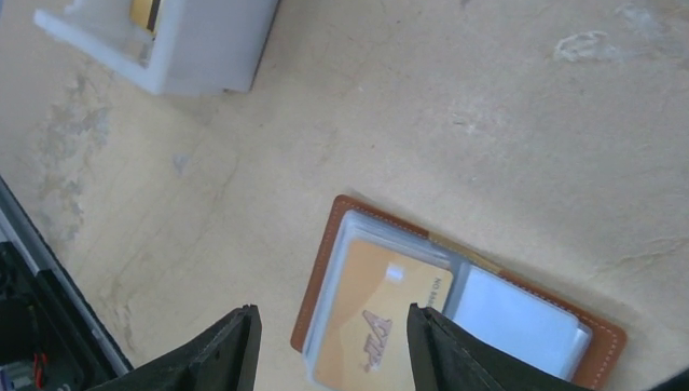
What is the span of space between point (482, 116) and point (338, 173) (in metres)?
0.09

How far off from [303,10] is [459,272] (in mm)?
184

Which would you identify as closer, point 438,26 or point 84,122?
point 438,26

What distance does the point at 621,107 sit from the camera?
0.666 ft

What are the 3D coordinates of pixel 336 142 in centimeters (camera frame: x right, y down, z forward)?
(-0.5, -3.2, 28.0)

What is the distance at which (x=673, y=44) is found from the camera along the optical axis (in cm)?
19.3

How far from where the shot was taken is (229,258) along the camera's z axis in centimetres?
33.0

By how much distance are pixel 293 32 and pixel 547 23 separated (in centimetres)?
14.9

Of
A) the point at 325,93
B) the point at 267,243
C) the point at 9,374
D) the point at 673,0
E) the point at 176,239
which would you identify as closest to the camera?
the point at 673,0

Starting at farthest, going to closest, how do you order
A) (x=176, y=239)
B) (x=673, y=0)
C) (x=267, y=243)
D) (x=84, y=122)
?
(x=84, y=122) > (x=176, y=239) > (x=267, y=243) > (x=673, y=0)

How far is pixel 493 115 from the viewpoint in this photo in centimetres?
23.2

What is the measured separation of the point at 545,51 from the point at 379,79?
0.09m

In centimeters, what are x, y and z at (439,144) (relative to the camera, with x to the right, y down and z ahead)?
(4.9, -2.7, 24.7)

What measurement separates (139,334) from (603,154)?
36.6 cm

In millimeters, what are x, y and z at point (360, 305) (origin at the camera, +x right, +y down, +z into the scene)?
(8, 57, 242)

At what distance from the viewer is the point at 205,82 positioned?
0.919ft

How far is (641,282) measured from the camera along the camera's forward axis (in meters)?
0.20

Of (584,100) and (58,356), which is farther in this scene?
(58,356)

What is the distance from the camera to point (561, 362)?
0.651ft

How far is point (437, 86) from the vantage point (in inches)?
9.72

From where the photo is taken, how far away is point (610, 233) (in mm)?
205

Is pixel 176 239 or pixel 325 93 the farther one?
pixel 176 239

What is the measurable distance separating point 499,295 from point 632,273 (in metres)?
0.06
